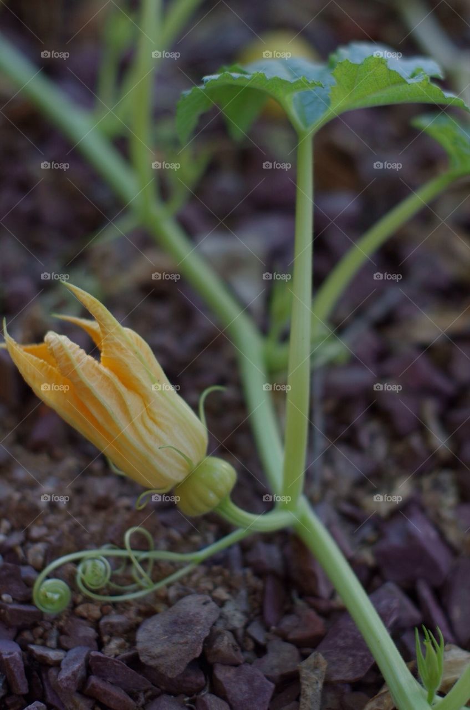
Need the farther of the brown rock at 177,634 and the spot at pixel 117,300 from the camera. spot at pixel 117,300
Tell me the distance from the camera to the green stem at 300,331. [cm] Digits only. 28.7
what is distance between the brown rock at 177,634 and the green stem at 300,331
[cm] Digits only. 8.6
